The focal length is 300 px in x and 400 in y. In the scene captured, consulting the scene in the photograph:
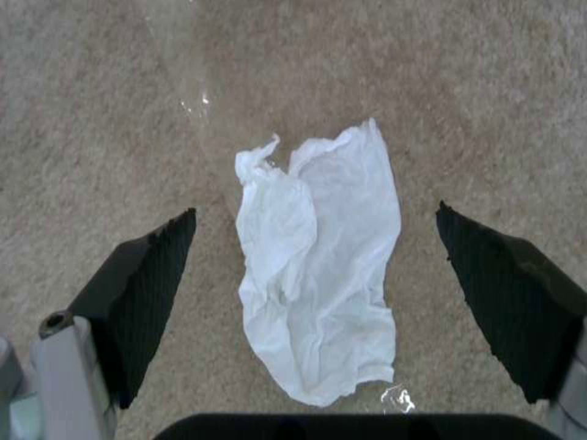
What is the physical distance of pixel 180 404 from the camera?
0.160m

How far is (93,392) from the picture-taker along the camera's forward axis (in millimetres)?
60

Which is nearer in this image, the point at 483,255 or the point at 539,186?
the point at 483,255

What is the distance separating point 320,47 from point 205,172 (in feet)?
0.312

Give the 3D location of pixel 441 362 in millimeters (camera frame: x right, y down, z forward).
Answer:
(75, 55, 151)

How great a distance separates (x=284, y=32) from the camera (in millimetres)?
195

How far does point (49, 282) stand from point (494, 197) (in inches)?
10.62

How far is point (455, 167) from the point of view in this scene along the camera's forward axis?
172 millimetres

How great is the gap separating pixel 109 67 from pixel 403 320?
231mm

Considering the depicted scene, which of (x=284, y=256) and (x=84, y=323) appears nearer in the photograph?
(x=84, y=323)

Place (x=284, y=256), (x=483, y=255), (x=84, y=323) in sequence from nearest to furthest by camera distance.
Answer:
(x=84, y=323) < (x=483, y=255) < (x=284, y=256)

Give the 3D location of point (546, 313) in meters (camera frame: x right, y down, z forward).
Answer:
(0.062, 0.017, 0.073)

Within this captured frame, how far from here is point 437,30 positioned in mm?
187

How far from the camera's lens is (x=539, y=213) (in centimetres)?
16.3

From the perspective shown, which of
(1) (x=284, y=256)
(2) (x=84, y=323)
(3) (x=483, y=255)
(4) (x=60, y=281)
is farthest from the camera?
(4) (x=60, y=281)

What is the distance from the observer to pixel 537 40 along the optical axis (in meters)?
0.181

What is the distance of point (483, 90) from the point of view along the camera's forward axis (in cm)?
17.8

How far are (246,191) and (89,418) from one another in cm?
11.5

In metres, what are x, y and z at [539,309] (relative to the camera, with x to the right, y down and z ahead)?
(0.062, 0.017, 0.075)

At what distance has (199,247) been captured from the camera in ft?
0.582

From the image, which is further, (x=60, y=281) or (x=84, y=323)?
(x=60, y=281)

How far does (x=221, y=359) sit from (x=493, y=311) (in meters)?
0.130

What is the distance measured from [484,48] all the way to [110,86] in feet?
0.815
